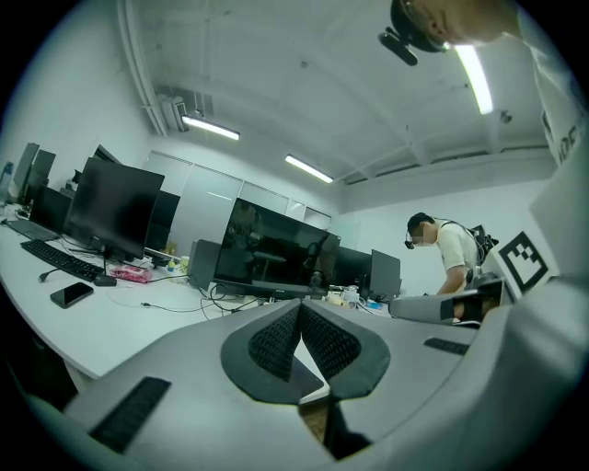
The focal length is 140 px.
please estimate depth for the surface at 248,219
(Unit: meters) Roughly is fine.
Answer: 0.56
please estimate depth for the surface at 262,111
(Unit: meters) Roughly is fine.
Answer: 2.26
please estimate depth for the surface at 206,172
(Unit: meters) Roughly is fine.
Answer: 2.55
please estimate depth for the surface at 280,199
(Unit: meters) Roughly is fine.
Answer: 3.34
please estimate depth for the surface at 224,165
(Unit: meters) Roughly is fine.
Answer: 2.72
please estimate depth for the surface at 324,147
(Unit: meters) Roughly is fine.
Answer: 2.98
